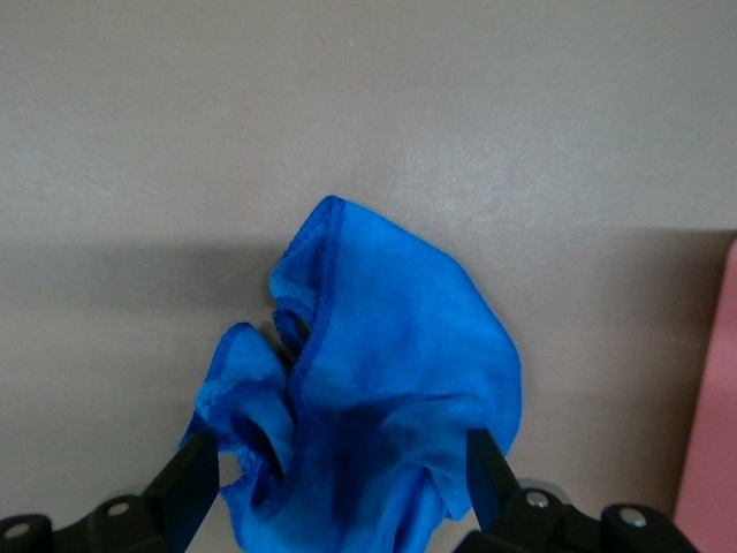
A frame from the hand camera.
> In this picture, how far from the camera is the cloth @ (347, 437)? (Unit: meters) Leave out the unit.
0.175
